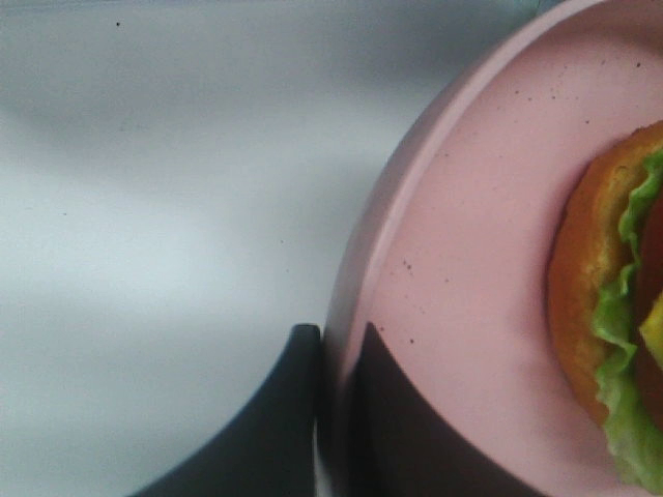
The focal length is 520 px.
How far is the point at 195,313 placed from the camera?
254 mm

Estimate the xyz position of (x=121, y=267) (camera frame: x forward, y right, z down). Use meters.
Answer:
(0.238, -0.096, 0.017)

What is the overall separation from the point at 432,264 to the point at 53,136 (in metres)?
0.18

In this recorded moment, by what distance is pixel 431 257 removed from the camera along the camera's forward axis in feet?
0.42

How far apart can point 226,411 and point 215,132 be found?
0.14 meters

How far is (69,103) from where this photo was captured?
22.7 cm

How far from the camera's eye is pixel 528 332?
14.1 centimetres

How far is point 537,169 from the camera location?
13.8 centimetres

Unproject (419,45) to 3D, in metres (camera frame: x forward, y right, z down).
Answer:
(0.306, 0.051, -0.109)

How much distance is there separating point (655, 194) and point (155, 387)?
0.718 ft

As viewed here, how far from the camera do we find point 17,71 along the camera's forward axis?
0.22 m

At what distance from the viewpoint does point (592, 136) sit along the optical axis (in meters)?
0.14

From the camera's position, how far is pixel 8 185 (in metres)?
0.22

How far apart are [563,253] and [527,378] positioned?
0.04 m

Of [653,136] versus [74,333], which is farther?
[74,333]

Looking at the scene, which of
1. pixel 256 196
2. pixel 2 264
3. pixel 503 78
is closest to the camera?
pixel 503 78

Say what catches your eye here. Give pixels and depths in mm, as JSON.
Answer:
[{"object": "burger", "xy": [606, 311], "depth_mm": 125}, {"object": "pink plate", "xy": [467, 258], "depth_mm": 133}]

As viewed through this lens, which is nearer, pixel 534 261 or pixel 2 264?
pixel 534 261
